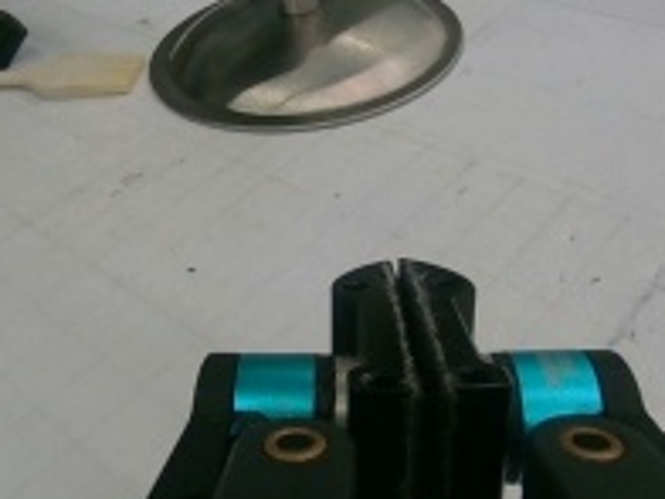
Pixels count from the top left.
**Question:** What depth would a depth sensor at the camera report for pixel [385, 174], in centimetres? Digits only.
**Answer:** 27.4

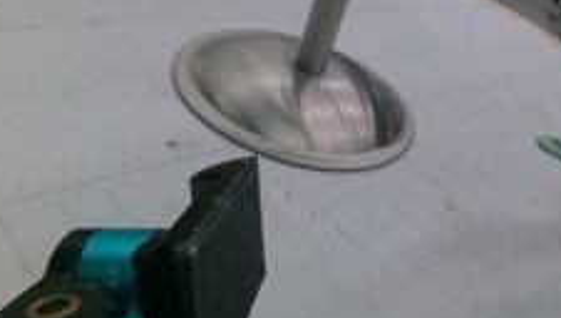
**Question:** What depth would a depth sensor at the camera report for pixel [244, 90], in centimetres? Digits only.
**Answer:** 31.0

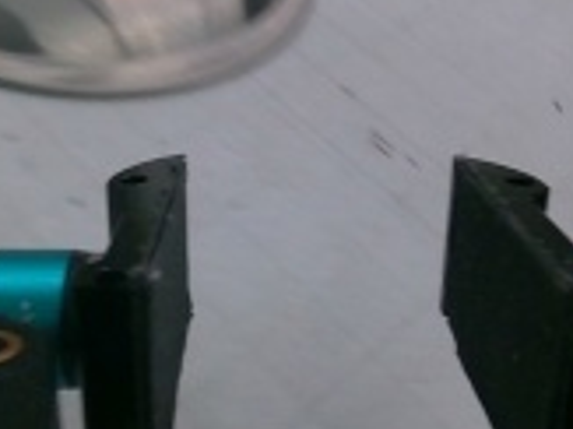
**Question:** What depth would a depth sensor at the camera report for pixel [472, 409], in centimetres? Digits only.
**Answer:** 16.3

